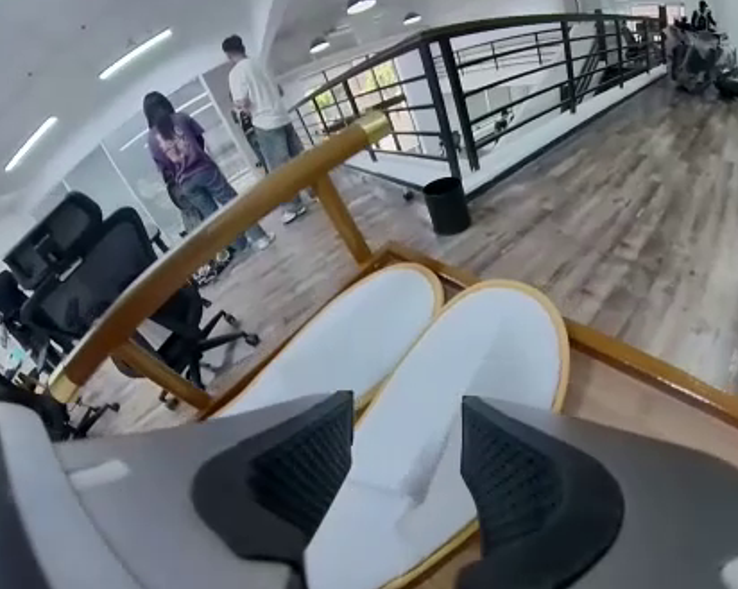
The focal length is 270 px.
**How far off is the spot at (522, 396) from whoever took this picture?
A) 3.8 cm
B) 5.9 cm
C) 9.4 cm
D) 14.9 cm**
D)

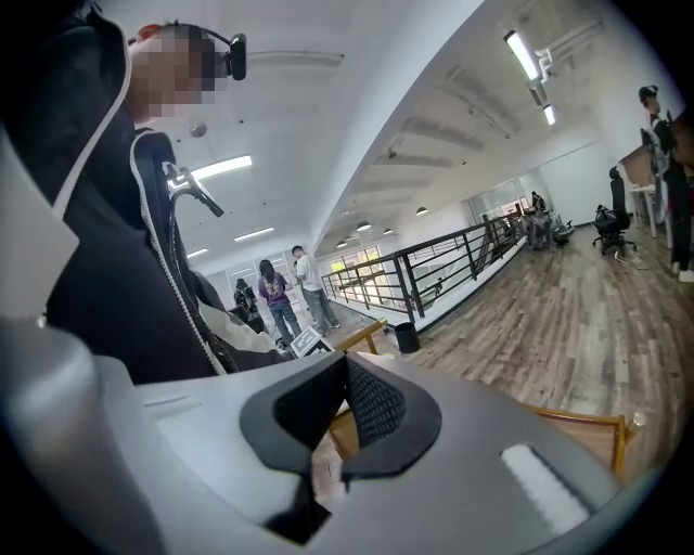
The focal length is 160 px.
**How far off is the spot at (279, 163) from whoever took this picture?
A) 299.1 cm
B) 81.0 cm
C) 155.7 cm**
A)

